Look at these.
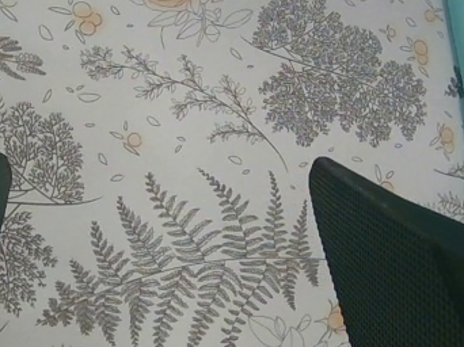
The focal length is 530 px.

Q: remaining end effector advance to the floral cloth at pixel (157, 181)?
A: Approx. 6.5 cm
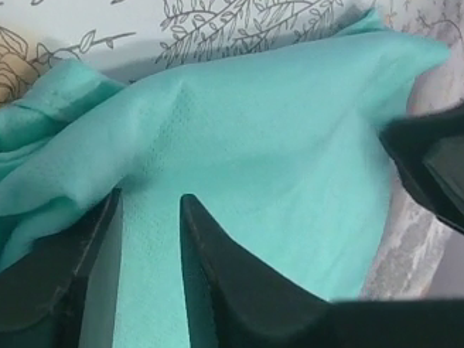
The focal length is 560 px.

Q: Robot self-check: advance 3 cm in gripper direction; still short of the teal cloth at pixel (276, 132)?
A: Yes
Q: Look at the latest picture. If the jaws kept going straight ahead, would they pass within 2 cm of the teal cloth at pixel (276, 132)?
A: No
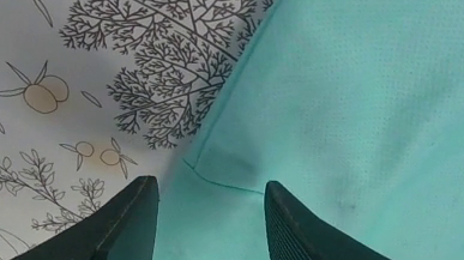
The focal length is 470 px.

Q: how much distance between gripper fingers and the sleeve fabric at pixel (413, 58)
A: Approx. 7.6 cm
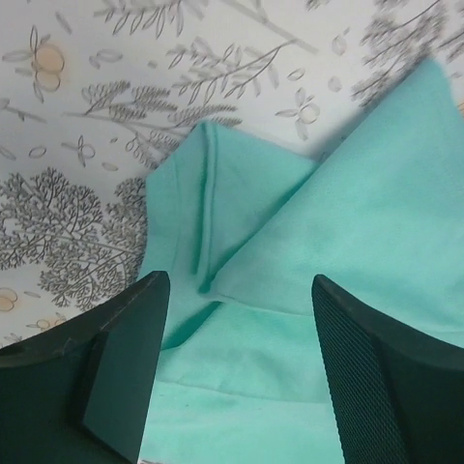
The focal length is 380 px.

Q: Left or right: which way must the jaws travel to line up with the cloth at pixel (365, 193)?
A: Right
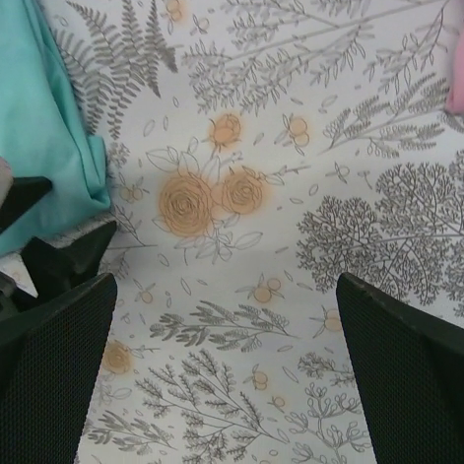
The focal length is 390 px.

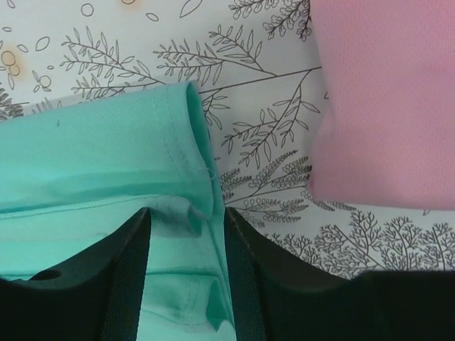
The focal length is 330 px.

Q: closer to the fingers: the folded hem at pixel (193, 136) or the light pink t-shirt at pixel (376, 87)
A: The folded hem
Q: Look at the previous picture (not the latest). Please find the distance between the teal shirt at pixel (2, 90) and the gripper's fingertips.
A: Approx. 23.0 cm
